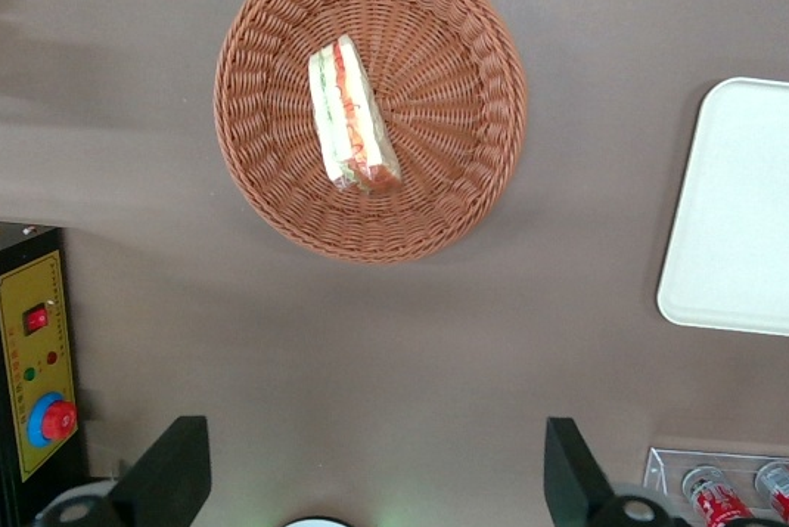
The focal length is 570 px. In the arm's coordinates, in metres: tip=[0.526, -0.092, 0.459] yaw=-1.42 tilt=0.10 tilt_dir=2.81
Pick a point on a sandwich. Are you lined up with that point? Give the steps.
Sandwich: pixel (351, 117)
Spot straight below the gripper: (429, 184)
Gap right in the image ≈ -0.064 m
Gap up in the image ≈ 0.073 m
Image right, in the arm's axes = (cos(yaw), sin(yaw)) = (cos(-1.42), sin(-1.42)) = (0.150, -0.989)
Image up, in the arm's axes = (-sin(yaw), cos(yaw)) = (0.989, 0.150)
Move = gap right * image right + gap up * image up = -0.064 * (0.150, -0.989) + 0.073 * (0.989, 0.150) = (0.063, 0.074) m
Target = tip + move = (0.526, -0.092) + (0.063, 0.074) = (0.589, -0.018) m
Distance to move = sqrt(0.063^2 + 0.074^2) = 0.097 m
Lined up (within 0.02 m)? 0.097 >= 0.02, so no
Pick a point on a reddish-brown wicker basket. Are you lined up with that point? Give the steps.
Reddish-brown wicker basket: pixel (457, 185)
Spot straight below the gripper: (429, 184)
Gap right in the image ≈ 0.029 m
Gap up in the image ≈ 0.001 m
Image right, in the arm's axes = (cos(yaw), sin(yaw)) = (cos(-1.42), sin(-1.42)) = (0.150, -0.989)
Image up, in the arm's axes = (-sin(yaw), cos(yaw)) = (0.989, 0.150)
Move = gap right * image right + gap up * image up = 0.029 * (0.150, -0.989) + 0.001 * (0.989, 0.150) = (0.005, -0.029) m
Target = tip + move = (0.526, -0.092) + (0.005, -0.029) = (0.531, -0.121) m
Distance to move = sqrt(0.005^2 + (-0.029)^2) = 0.029 m
Lined up (within 0.02 m)? 0.029 >= 0.02, so no
